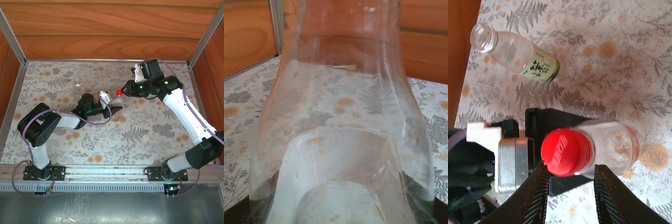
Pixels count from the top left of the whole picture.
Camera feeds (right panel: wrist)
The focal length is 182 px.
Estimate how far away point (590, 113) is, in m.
0.374
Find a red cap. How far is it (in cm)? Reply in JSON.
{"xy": [566, 152], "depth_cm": 10.9}
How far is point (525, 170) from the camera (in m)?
0.139
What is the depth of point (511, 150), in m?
0.142
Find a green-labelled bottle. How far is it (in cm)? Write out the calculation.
Pixel: (517, 56)
Opposite edges: (472, 28), (555, 76)
Span in the image = sqrt((555 - 472)**2 + (76 - 28)**2) = 96 px
Physical span ~ 17.2 cm
Distance = focal length * physical span / span in the image = 182 * 17.2 / 96 = 32.6 cm
